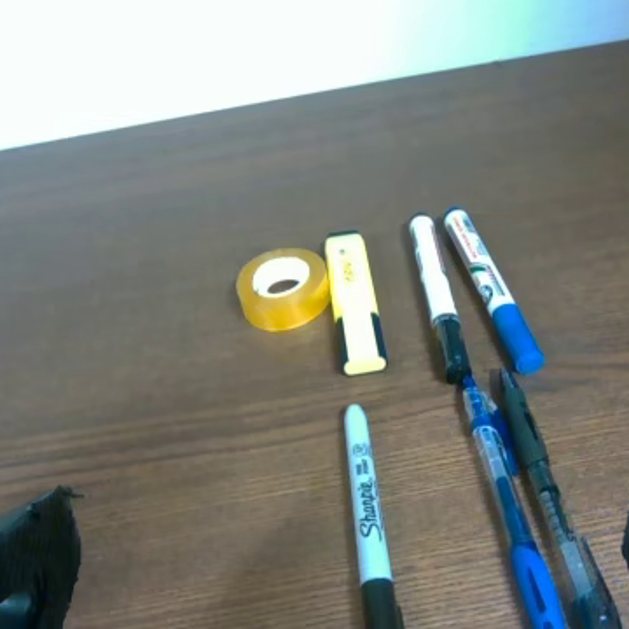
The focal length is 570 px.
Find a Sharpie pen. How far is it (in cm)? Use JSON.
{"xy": [374, 573], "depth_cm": 21.6}
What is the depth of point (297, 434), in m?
0.279
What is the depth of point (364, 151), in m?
0.480
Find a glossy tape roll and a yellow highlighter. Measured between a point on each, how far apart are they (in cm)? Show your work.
Glossy tape roll: pixel (282, 278), depth ≈ 34.8 cm
Yellow highlighter: pixel (348, 261), depth ≈ 35.0 cm
Difference in the image plane ≈ 4.2 cm
Depth difference = 35.0 - 34.8 = 0.2 cm
Distance = √(difference in the image plane² + depth difference²) = √(4.2² + 0.2²) = 4.2 cm
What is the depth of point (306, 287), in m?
0.332
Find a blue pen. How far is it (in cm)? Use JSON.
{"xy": [530, 568], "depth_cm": 21.2}
